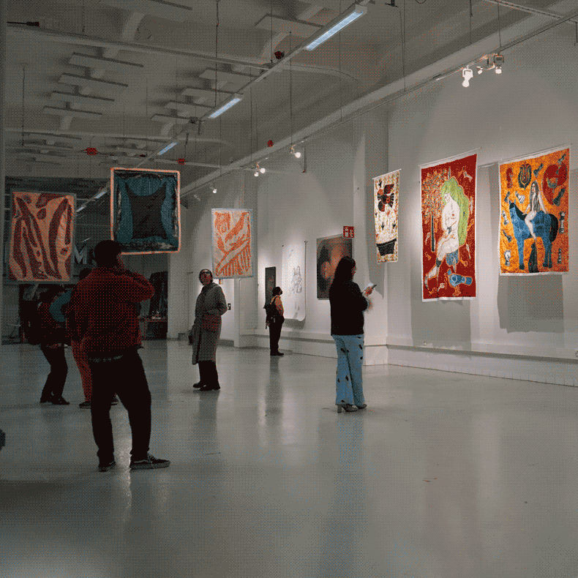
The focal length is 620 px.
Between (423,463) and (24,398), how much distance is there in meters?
5.91

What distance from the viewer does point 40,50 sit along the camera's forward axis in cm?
1209

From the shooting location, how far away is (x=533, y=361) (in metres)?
9.37

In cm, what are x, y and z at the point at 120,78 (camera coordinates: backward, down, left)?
(-1390, -472, 379)

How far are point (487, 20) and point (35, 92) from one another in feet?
33.1

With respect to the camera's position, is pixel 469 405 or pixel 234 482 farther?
pixel 469 405

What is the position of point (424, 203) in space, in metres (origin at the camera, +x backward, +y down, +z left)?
(-11.41, -1.58, -2.50)

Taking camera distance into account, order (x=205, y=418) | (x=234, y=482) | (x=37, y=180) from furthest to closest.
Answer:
1. (x=37, y=180)
2. (x=205, y=418)
3. (x=234, y=482)

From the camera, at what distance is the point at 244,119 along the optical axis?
17594 millimetres

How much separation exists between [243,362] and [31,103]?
326 inches

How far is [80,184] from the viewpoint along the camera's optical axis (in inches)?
897

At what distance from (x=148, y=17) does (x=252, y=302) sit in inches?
371

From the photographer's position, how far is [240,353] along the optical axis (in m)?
16.6

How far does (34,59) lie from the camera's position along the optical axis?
41.1 ft

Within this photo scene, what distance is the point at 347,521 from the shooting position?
3387 mm

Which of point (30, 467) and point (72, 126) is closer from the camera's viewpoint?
point (30, 467)

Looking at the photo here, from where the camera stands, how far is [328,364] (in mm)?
12773

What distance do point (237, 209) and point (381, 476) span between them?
33.3 feet

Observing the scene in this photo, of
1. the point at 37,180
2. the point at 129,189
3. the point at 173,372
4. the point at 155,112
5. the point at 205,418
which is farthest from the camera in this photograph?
the point at 37,180

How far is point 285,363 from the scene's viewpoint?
43.0ft

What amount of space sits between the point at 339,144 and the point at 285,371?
19.2 feet

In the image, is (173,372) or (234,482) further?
(173,372)

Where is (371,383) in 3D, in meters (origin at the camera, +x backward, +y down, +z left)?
(-9.75, 1.48, -1.30)
